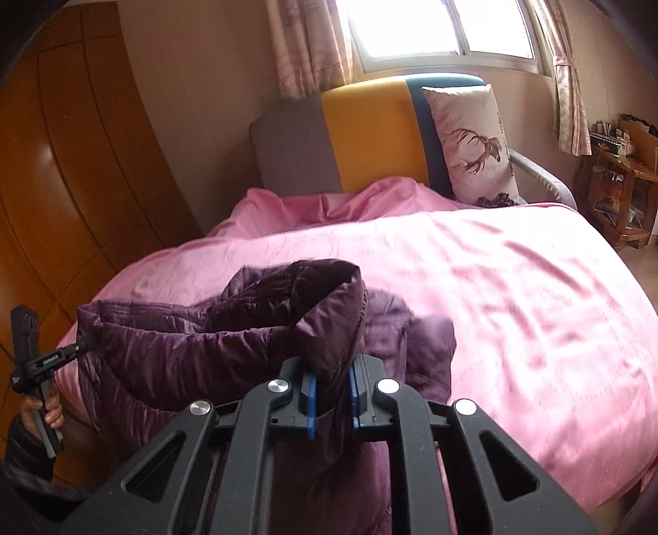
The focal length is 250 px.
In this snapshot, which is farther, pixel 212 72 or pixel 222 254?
pixel 212 72

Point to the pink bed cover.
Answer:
(513,309)

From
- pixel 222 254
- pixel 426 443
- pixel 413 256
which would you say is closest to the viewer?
pixel 426 443

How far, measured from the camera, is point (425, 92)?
75.4 cm

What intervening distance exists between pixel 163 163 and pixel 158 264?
1.143m

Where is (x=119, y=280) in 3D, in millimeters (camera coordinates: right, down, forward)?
(-827, 20, 746)

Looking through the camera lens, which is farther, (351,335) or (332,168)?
(332,168)

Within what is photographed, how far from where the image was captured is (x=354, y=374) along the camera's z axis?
3.47 inches

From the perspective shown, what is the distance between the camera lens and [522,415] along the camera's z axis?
6.74 inches

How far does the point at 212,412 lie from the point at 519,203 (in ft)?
3.810

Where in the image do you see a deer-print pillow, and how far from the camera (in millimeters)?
[472, 144], 746 millimeters

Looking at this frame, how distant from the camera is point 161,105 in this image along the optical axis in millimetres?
1137

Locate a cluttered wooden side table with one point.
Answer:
[620, 181]

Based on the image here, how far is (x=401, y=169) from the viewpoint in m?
0.974

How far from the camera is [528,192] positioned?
906 mm

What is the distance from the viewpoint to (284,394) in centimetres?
7.5

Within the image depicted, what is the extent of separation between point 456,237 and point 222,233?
76.9 centimetres

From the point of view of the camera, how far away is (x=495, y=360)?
23.5cm

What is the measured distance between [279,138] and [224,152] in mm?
551

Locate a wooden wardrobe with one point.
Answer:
(61, 173)

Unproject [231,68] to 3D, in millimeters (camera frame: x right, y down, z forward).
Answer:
(-554, -1172, 993)

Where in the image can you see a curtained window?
[444,29]
